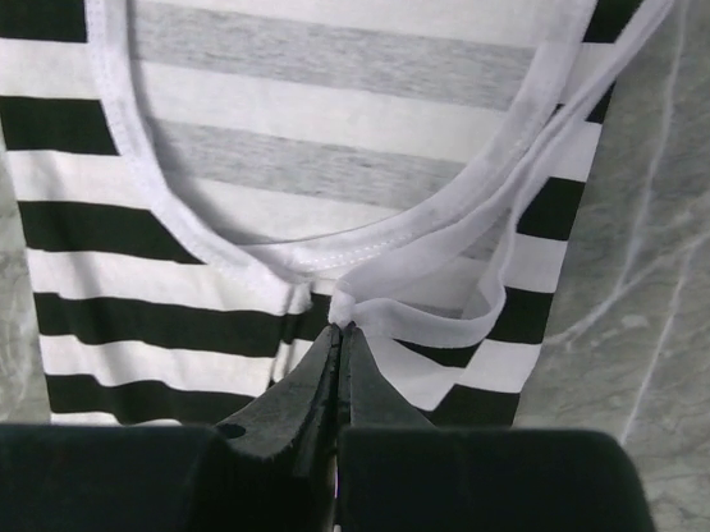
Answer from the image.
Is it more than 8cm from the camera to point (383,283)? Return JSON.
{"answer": true}

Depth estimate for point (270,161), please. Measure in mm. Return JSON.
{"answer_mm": 185}

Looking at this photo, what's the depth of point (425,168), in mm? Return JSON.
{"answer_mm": 178}

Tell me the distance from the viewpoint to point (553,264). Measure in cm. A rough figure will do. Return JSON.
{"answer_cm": 18}

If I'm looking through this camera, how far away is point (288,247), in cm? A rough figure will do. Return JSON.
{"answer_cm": 19}

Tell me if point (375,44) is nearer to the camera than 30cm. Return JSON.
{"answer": true}

